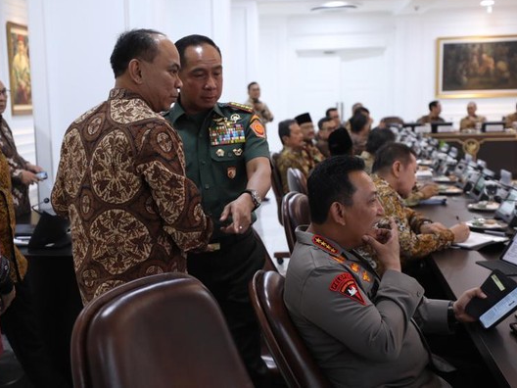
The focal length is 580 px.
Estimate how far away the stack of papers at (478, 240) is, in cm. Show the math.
Edges: (455, 246), (508, 238)
True size ≈ 23.6 cm
Size in the image = √((508 - 455)² + (246 - 238)²) = 54 px
Depth = focal length · true size / size in the image = 580 · 23.6 / 54 = 253.5 cm
